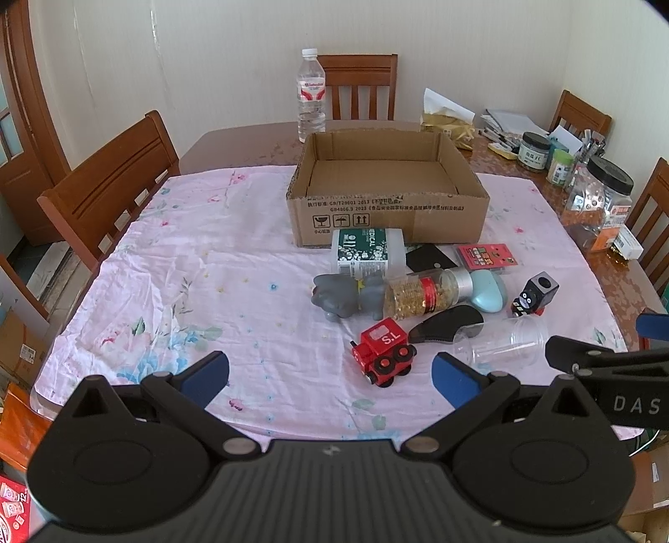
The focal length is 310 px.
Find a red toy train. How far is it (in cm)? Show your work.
Position in the image: (384, 355)
Endpoints: (369, 328), (398, 375)
Size in pixels = √((398 − 369)² + (375 − 328)²) = 55 px
True size ≈ 5.1 cm
Distance = focal length × true size ÷ size in pixels = 310 × 5.1 ÷ 55 = 28.7 cm
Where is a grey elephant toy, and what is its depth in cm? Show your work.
Position in the image: (338, 295)
Endpoints: (311, 298), (384, 296)
Size in pixels = √((384 − 311)² + (298 − 296)²) = 73 px
True size ≈ 7.1 cm
Distance = focal length × true size ÷ size in pixels = 310 × 7.1 ÷ 73 = 30.2 cm
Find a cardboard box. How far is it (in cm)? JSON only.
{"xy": [412, 181], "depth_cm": 49.1}
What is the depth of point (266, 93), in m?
1.24
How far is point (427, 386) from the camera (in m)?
0.27
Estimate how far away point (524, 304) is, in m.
0.29
